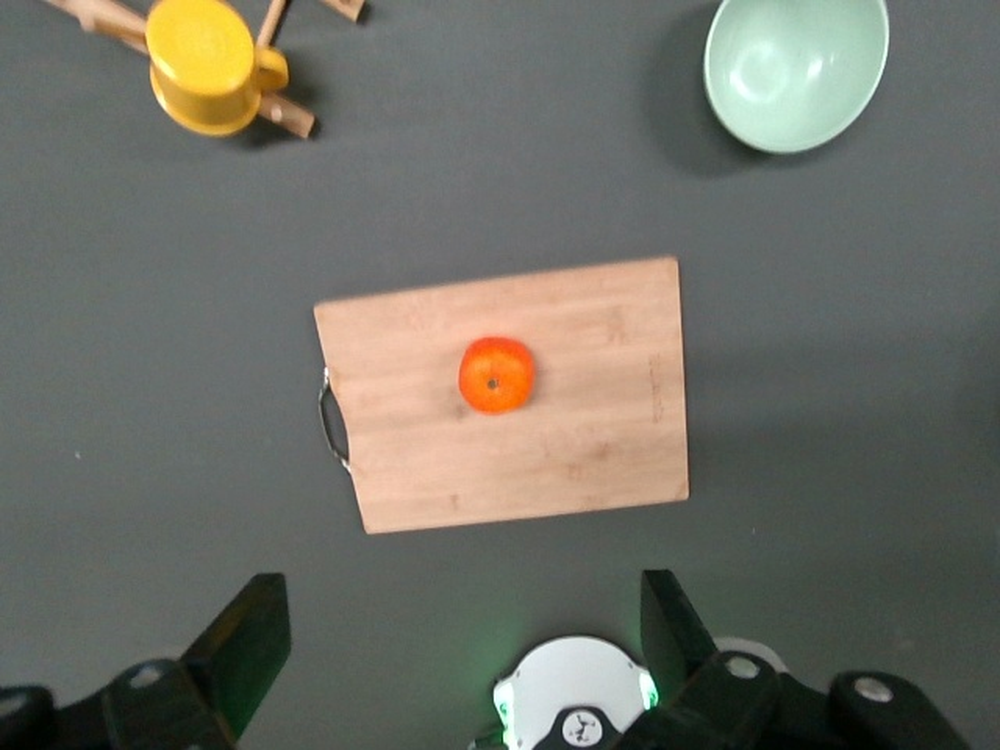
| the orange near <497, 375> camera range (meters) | 0.510 |
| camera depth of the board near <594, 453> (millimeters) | 591 |
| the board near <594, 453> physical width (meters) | 0.325 |
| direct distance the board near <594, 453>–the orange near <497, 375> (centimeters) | 14.5 |
